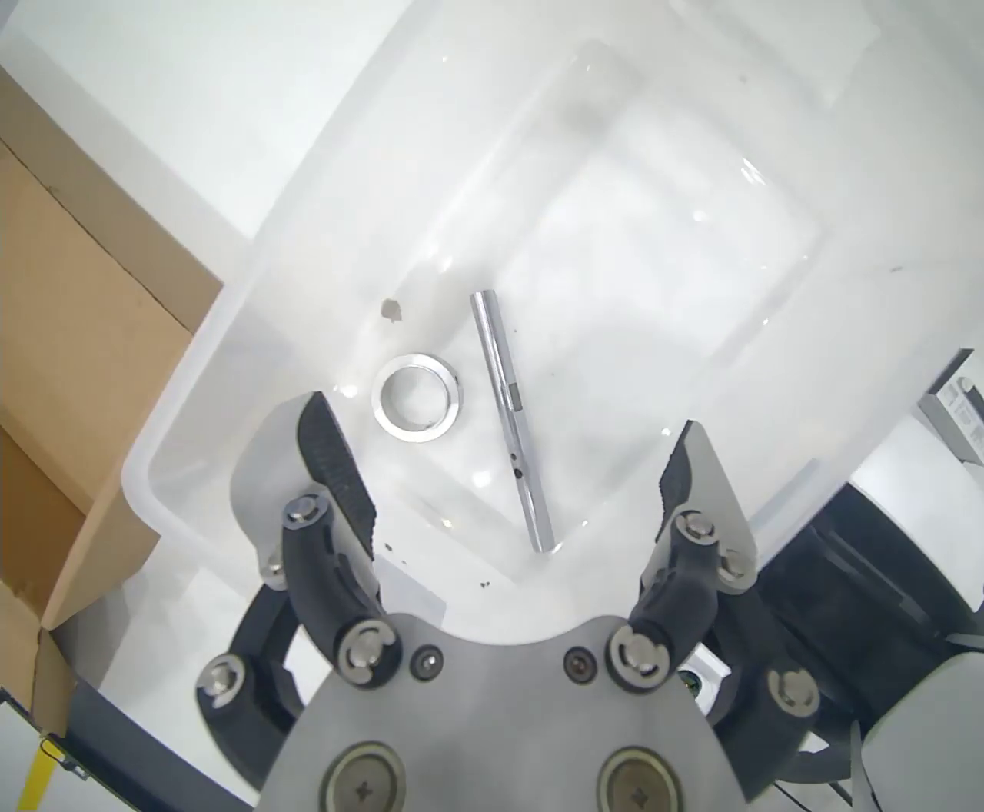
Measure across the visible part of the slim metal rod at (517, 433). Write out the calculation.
Actual span ≈ 15.7 cm
Edges: (481, 291), (547, 553)
Span in pixels = √((547 − 481)² + (553 − 291)²) = 270 px
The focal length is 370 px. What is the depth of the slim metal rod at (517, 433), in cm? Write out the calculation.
Depth = focal length × actual span / span in pixels = 370 × 15.7 / 270 = 21.5 cm
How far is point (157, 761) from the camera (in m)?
0.276
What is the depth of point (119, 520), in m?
0.188
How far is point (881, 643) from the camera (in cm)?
36.4
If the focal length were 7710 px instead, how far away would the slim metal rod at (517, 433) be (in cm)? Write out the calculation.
Depth = focal length × actual span / span in pixels = 7710 × 15.7 / 270 = 448.3 cm
